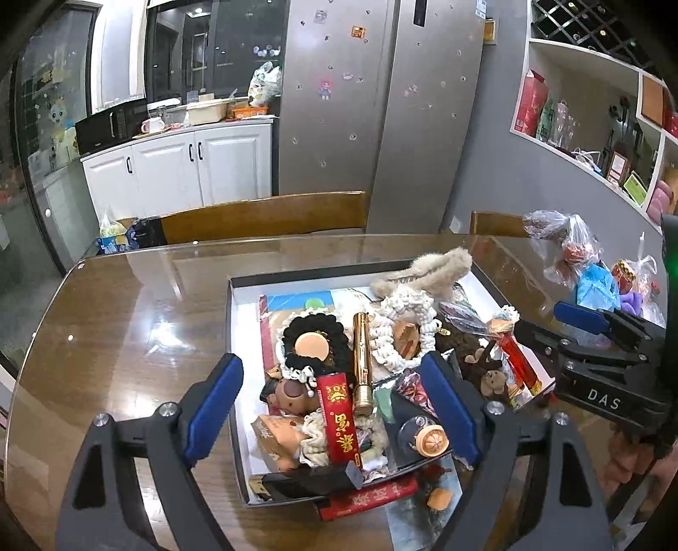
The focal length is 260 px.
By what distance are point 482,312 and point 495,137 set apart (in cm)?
111.0

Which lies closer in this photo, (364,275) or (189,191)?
(364,275)

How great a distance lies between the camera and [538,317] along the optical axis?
31.3 centimetres

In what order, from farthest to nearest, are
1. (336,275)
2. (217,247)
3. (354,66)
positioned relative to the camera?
(354,66), (217,247), (336,275)

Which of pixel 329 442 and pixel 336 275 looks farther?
pixel 336 275

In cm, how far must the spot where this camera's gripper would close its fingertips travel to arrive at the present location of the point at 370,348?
6.8

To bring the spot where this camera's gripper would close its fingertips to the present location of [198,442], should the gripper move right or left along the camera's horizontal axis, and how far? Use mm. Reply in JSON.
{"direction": "left", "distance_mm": 43}

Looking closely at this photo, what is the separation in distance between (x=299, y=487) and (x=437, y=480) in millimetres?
122

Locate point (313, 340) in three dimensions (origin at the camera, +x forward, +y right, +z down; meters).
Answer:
(0.185, -0.014, 0.041)

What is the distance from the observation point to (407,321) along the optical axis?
0.201 meters

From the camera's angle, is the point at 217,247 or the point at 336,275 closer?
the point at 336,275

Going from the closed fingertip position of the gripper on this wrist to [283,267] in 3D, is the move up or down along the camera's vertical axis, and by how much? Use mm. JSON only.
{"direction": "up", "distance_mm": 56}

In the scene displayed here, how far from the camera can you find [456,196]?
128.1cm

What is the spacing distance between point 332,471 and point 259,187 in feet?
5.178

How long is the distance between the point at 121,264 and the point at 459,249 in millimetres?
468

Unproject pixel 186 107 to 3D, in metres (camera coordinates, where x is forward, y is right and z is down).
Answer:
(1.158, -0.908, -1.097)

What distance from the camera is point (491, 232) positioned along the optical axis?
0.533 m

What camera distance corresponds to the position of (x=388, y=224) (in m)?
1.329

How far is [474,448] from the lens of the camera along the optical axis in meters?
0.058

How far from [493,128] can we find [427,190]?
495mm

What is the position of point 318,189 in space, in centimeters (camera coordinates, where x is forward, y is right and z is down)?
(113.8, -6.5, -43.1)

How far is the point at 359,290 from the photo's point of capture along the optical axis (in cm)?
30.2

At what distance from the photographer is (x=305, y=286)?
0.938ft

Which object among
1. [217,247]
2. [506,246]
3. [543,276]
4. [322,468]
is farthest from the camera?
[506,246]

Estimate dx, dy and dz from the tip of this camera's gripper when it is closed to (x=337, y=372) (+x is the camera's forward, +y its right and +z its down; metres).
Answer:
(0.034, 0.004, 0.023)

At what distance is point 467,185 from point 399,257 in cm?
110.8

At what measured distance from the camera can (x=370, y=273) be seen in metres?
0.299
